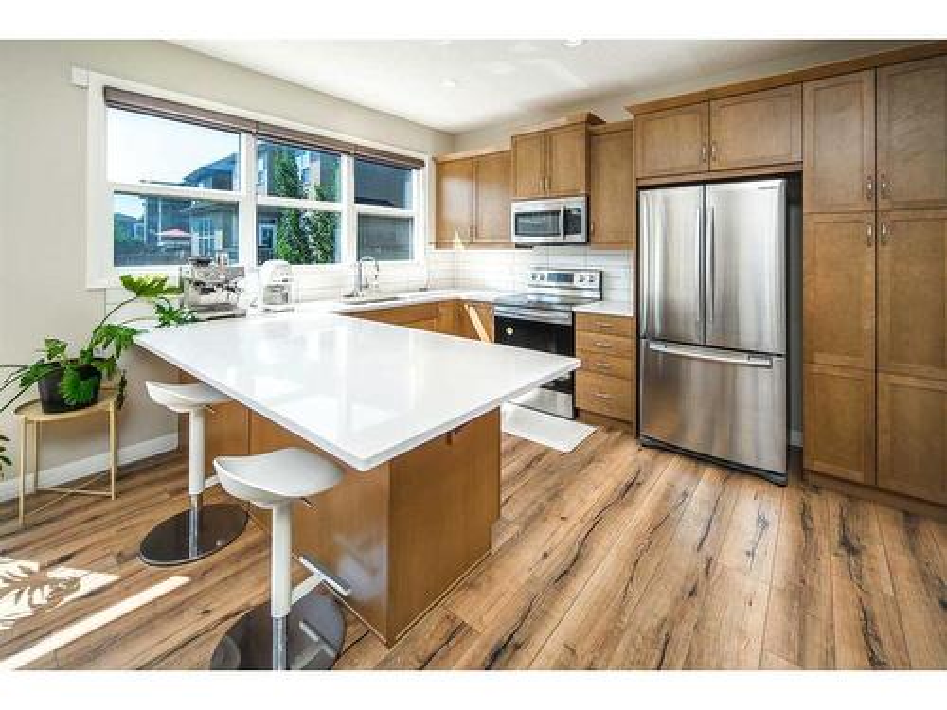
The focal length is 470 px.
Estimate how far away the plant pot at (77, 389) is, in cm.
237.5
